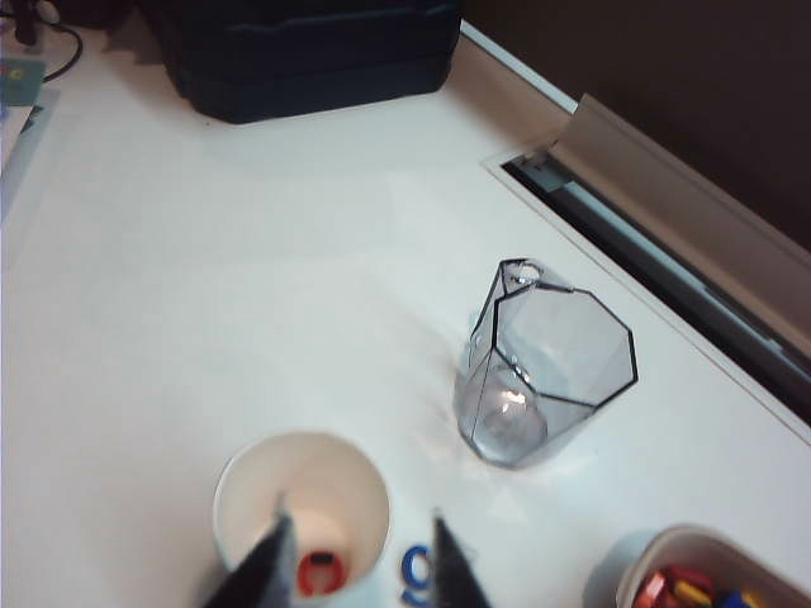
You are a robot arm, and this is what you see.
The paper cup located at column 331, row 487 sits twenty centimetres from the gripper's fingertips.
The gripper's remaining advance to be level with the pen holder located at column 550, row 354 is twenty-three centimetres.
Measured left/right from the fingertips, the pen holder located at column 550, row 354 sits nine centimetres right.
